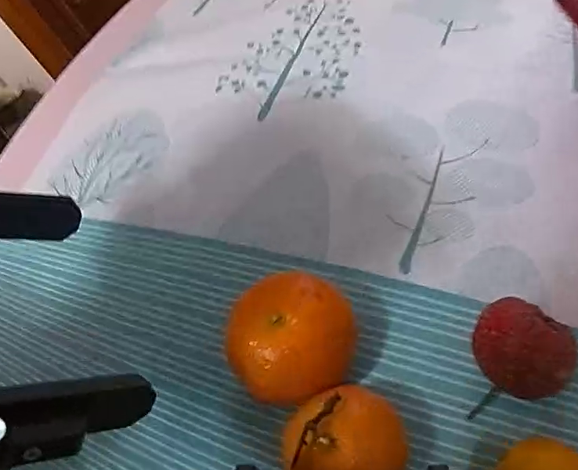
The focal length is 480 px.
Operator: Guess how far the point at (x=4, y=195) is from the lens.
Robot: 0.157 m.
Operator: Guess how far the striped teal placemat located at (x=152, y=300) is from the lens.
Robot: 0.216 m.
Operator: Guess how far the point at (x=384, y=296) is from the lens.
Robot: 0.181 m.
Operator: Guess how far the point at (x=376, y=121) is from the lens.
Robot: 0.232 m.
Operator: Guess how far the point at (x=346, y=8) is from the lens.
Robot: 0.300 m.
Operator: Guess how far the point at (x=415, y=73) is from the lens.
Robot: 0.244 m.
